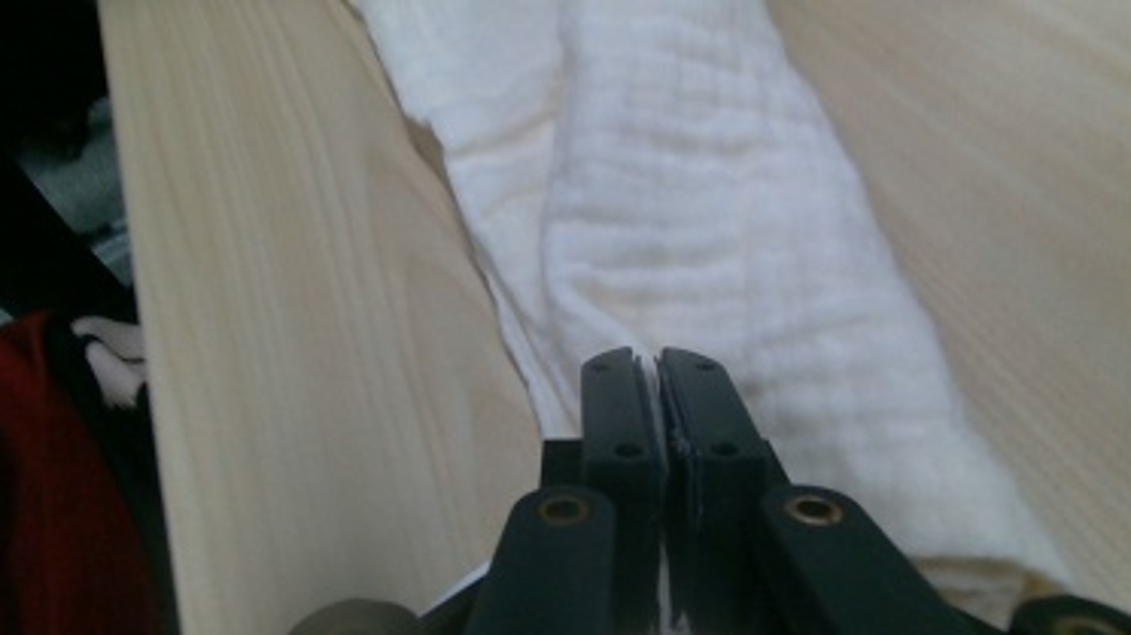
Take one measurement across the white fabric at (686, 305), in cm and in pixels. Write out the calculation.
Actual span ≈ 7.7 cm
Edges: (529, 388), (868, 210)
Apparent span = sqrt((868 - 529)^2 + (388 - 210)^2) = 383 px
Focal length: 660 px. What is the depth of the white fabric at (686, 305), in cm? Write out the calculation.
Distance from the camera = focal length * actual span / apparent span = 660 * 7.7 / 383 = 13.3 cm
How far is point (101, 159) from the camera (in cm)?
136.3
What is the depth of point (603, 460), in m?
0.074
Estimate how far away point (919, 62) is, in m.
0.155
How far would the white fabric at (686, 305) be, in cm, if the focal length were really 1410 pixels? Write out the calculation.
Distance from the camera = focal length * actual span / apparent span = 1410 * 7.7 / 383 = 28.3 cm
